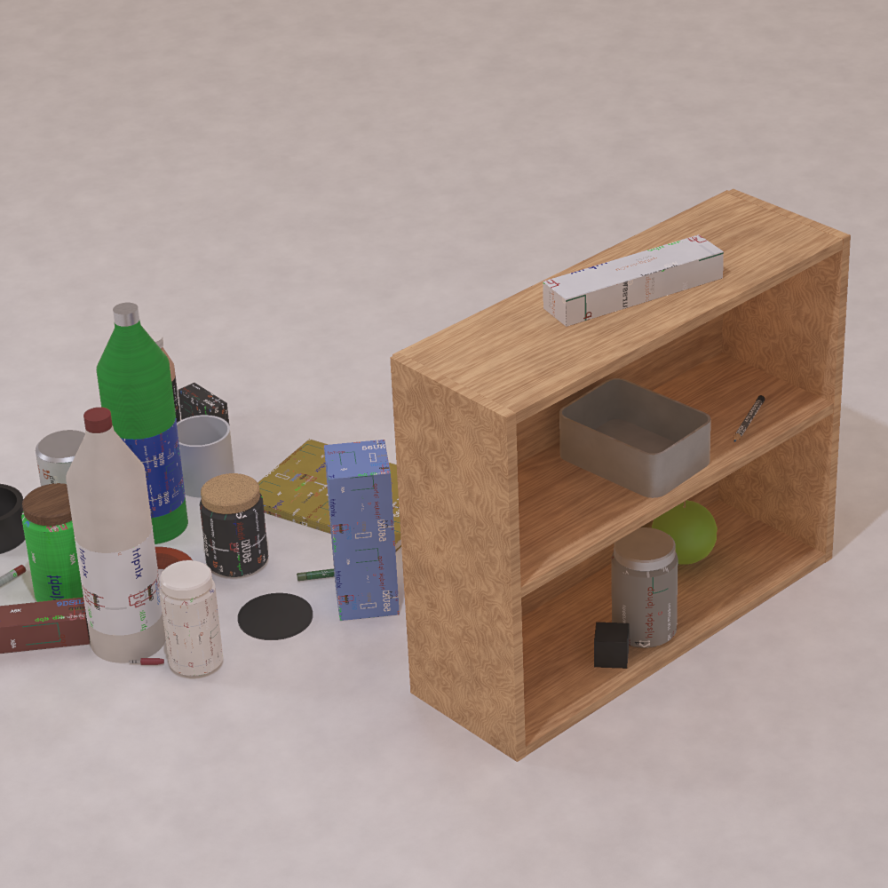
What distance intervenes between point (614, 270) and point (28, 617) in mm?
807

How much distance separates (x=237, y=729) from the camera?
2619 mm

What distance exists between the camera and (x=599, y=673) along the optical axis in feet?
8.716

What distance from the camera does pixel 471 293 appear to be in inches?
135.83

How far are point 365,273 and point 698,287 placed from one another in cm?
106.5

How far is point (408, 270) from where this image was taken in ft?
11.545

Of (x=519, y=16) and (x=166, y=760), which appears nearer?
(x=166, y=760)

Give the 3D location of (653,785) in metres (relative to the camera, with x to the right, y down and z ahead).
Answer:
(0.222, 0.363, 2.511)

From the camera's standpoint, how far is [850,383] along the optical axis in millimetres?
3193

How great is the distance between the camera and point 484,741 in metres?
2.585

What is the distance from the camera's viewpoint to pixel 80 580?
2.801 meters

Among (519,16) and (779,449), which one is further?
(519,16)

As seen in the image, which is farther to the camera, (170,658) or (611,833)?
(170,658)

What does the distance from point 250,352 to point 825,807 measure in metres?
1.203

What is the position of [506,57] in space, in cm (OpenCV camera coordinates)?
(11.1, -68.5, 418.3)

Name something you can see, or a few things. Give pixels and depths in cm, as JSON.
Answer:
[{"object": "block", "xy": [611, 645], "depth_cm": 264.6}, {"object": "bottle", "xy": [145, 416], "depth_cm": 283.6}]

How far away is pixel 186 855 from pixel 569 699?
1.524ft

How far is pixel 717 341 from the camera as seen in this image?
281.6 cm
